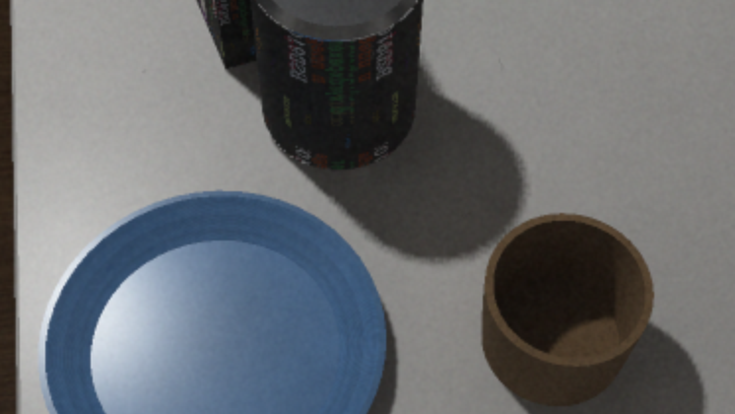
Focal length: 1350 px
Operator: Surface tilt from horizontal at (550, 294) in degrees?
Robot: Approx. 0°.
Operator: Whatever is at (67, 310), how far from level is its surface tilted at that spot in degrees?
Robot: Approx. 32°.
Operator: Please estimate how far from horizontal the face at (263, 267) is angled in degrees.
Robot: Approx. 0°.
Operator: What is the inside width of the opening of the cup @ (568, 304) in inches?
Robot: Approx. 2.5 inches.
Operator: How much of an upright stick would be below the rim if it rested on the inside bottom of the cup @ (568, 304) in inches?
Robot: Approx. 1.9 inches.
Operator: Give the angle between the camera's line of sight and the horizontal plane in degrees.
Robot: Approx. 60°.
